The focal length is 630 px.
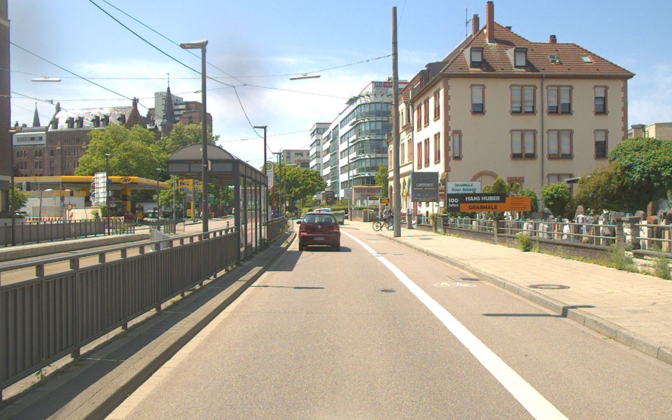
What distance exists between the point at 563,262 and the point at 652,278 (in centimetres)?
396

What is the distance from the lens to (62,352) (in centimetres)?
569

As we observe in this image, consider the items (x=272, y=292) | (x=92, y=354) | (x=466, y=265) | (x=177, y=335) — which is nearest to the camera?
(x=92, y=354)

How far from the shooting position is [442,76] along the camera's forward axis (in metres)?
48.4

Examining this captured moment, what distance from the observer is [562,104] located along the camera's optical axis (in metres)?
52.5

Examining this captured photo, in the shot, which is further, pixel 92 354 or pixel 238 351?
pixel 238 351

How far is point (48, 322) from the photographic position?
5.50m

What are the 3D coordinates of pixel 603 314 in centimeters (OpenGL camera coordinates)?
(394, -146, -922)

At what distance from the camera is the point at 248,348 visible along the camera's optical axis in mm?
7181

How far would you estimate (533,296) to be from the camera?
11169 mm

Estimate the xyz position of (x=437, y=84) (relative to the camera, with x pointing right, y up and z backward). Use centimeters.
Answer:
(817, 961, -5058)

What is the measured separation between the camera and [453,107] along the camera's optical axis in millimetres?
48710

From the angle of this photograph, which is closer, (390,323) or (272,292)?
(390,323)

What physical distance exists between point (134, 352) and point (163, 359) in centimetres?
46

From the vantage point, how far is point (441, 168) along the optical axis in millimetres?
49797

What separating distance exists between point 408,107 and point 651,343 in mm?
57259

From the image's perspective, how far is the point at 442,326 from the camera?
864 centimetres

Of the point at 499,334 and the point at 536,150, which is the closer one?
the point at 499,334

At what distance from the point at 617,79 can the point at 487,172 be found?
1278 cm

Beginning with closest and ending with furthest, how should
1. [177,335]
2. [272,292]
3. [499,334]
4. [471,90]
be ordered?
[177,335]
[499,334]
[272,292]
[471,90]

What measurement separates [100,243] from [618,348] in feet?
92.4

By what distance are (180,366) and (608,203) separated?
35752mm

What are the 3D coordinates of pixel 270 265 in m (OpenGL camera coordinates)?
(-1.78, -1.45, -17.35)
